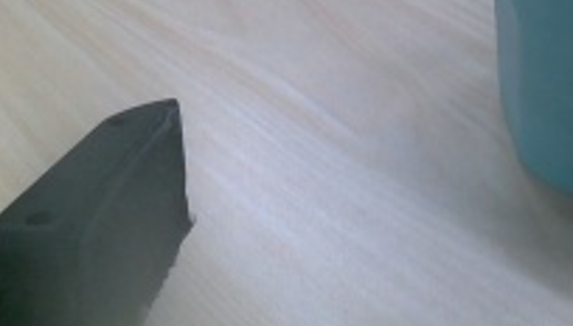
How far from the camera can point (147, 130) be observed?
0.284 ft

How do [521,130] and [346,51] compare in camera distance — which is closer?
[521,130]

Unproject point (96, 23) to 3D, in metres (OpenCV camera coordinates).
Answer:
(-0.084, -0.063, 0.278)

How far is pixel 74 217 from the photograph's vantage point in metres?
0.068

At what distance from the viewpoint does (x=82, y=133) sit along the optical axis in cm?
24.8

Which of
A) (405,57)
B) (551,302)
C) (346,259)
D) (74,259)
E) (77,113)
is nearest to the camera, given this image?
(74,259)

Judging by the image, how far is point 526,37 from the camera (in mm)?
142

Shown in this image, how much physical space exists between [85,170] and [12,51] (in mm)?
230

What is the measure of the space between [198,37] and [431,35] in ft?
0.322

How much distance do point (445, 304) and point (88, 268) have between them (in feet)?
0.453

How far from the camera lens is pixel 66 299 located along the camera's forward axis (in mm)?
69

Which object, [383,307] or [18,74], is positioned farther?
[18,74]

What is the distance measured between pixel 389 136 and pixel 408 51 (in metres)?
0.039

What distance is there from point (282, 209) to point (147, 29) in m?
0.110

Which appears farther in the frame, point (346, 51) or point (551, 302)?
point (346, 51)

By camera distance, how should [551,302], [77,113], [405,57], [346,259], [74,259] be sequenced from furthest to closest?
1. [77,113]
2. [405,57]
3. [346,259]
4. [551,302]
5. [74,259]

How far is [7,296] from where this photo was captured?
70 mm

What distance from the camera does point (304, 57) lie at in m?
0.244

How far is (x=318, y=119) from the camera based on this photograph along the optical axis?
0.747ft

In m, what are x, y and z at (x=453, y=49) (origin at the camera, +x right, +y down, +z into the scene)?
(0.065, -0.044, 0.230)

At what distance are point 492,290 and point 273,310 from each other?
0.221 feet

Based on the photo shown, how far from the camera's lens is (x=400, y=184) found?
20.7 centimetres

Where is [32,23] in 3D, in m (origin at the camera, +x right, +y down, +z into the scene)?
(-0.115, -0.064, 0.287)
